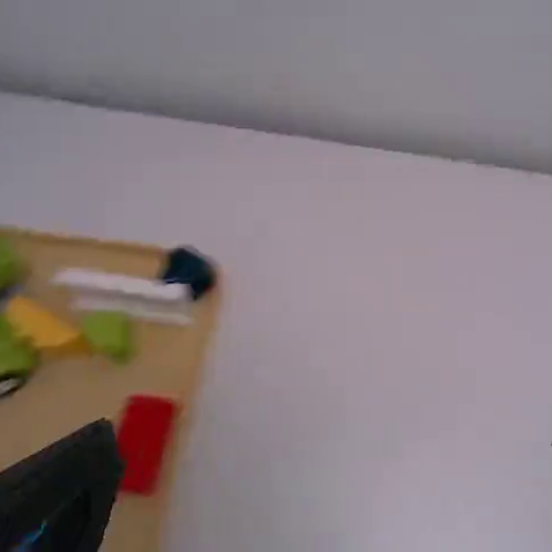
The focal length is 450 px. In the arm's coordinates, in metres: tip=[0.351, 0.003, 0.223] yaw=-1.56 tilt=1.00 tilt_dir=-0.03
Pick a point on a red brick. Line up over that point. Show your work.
Red brick: pixel (146, 441)
Going straight down, the gripper lands at: (319, 519)
Error right in the picture: about -0.123 m
Error up in the picture: about 0.046 m
Picture right, in the arm's axes = (cos(yaw), sin(yaw)) = (cos(-1.56), sin(-1.56)) = (0.011, -1.000)
Picture up, in the arm's axes = (-sin(yaw), cos(yaw)) = (1.000, 0.011)
Move = error right * picture right + error up * picture up = -0.123 * (0.011, -1.000) + 0.046 * (1.000, 0.011) = (0.045, 0.124) m
Target = tip + move = (0.351, 0.003) + (0.045, 0.124) = (0.396, 0.127) m
Distance to move = sqrt(0.045^2 + 0.124^2) = 0.132 m
Already lined up (within 0.02 m)? 0.132 >= 0.02, so no
